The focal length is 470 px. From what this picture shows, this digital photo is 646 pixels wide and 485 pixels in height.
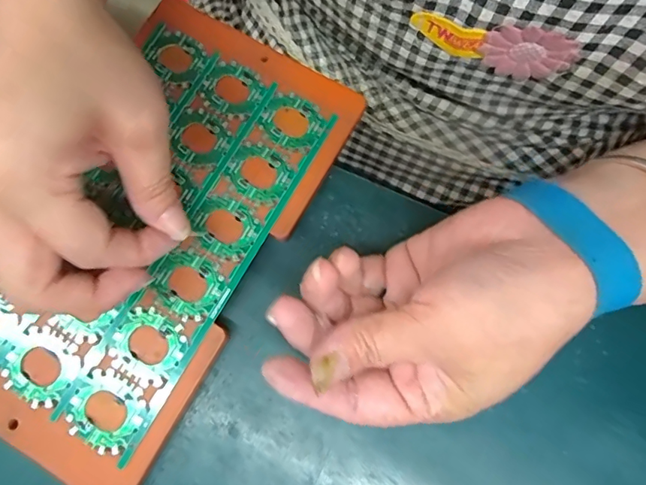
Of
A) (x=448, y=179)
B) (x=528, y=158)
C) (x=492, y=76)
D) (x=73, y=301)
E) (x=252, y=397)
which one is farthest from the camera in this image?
(x=448, y=179)

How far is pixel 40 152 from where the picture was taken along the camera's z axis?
0.153 meters

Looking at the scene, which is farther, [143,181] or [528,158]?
[528,158]

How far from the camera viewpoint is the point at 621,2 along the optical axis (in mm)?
164

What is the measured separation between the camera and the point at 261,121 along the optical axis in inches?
9.97

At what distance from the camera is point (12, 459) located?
9.25 inches

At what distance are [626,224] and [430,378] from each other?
99 millimetres

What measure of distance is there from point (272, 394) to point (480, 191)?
19.2 centimetres

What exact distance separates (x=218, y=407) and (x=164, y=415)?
0.028 metres

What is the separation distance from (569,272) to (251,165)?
157 millimetres

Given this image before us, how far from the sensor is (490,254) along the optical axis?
192 mm

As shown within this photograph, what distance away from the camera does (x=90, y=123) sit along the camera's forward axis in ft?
0.538

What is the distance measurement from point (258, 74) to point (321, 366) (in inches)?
6.42

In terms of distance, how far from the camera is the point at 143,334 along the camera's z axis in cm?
23.5

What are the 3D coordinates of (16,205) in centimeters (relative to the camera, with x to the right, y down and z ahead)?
(-10.4, -1.3, 15.5)

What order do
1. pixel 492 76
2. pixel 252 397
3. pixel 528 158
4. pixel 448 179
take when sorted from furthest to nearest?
pixel 448 179
pixel 528 158
pixel 252 397
pixel 492 76

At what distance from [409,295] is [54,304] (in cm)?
14.9

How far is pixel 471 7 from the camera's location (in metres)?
0.191

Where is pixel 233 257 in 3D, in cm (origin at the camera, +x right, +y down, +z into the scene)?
(-4.6, 0.6, 24.2)

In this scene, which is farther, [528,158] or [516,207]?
[528,158]

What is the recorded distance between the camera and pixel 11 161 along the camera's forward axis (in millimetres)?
149

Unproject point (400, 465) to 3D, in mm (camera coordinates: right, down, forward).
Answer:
(37, 106, 244)

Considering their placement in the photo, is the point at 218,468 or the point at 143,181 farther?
the point at 218,468
